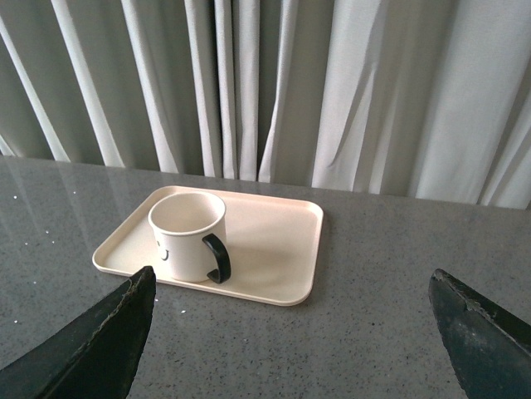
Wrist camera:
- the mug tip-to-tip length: 5 inches
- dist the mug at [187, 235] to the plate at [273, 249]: 7 inches
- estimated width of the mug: 3 inches
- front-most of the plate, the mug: The mug
